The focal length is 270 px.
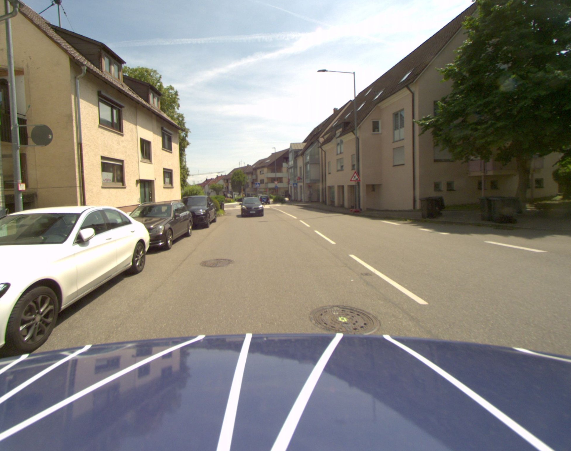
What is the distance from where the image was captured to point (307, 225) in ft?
47.8

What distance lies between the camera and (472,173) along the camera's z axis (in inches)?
765

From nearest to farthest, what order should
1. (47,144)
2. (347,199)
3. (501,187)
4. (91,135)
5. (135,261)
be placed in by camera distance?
(135,261)
(47,144)
(91,135)
(501,187)
(347,199)

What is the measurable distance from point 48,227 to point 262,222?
43.7 feet

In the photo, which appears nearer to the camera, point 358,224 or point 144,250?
point 144,250

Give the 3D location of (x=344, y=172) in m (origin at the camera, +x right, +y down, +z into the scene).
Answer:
(5.57, -5.19, 26.71)

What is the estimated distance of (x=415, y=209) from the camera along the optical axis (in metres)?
19.8

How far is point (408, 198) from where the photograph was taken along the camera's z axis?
67.2 feet

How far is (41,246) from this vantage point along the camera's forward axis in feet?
13.4

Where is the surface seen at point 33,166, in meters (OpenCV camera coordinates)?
(-9.73, -2.21, 8.94)

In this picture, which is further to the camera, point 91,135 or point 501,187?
point 501,187

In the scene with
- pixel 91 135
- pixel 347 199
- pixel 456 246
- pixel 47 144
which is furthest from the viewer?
pixel 347 199

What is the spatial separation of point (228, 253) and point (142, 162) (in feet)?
35.0

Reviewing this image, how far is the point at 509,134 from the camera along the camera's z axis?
13.0 metres

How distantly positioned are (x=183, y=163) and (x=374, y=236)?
26.9 metres

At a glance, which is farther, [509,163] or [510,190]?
[510,190]

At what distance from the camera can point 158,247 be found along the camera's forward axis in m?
7.20

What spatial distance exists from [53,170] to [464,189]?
23.4m

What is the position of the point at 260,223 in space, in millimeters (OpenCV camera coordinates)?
(-1599, -125, 15843)

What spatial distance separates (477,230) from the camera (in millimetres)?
12092

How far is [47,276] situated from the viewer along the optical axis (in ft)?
9.17

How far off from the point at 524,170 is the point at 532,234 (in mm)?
7774

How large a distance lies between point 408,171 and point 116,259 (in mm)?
20124
